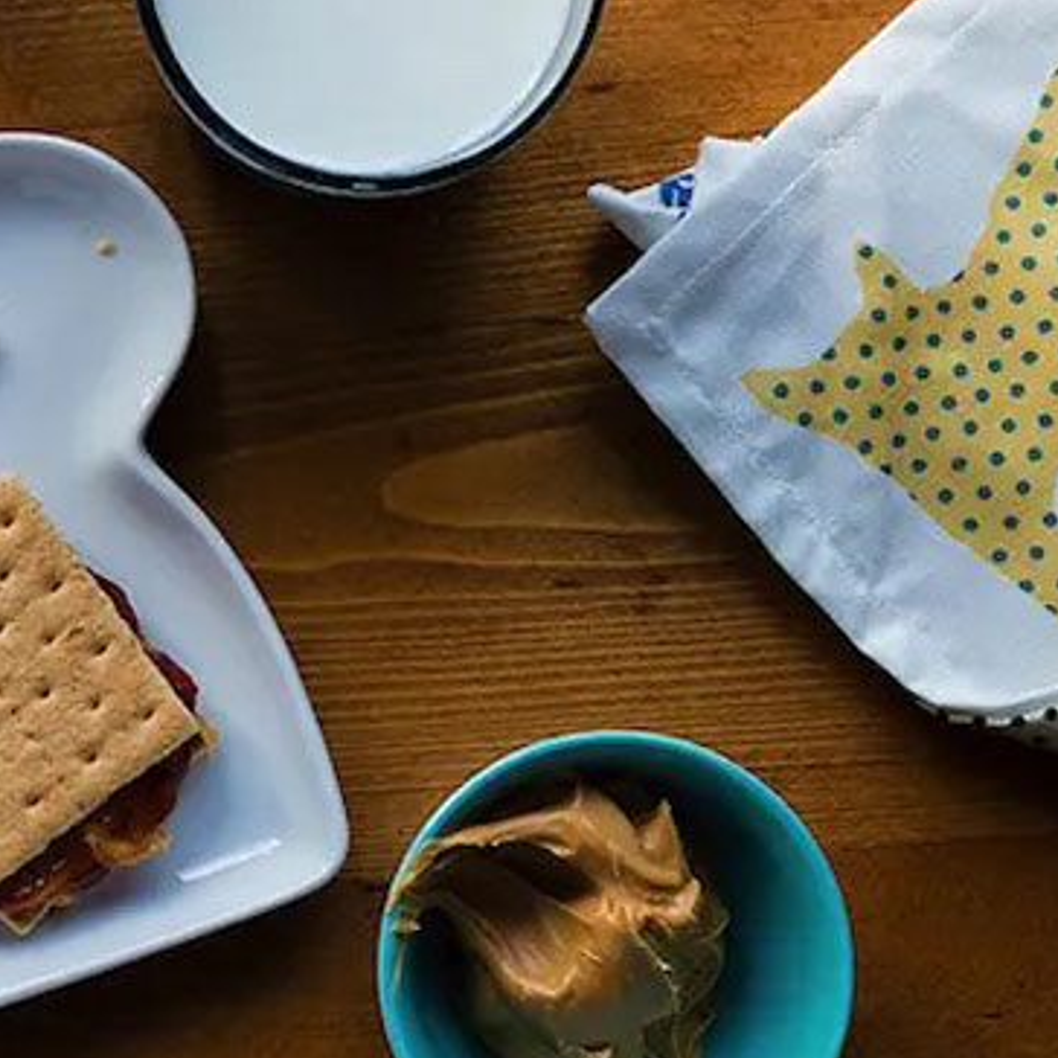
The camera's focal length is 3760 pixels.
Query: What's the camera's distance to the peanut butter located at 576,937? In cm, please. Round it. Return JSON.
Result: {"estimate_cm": 70}
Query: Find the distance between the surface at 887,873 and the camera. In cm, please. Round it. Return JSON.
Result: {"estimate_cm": 75}
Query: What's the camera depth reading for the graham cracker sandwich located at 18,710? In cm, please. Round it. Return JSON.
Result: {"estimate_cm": 73}
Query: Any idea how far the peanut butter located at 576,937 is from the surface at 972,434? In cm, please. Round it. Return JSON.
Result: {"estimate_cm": 13}
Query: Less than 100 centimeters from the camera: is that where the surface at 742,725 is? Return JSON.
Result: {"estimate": true}
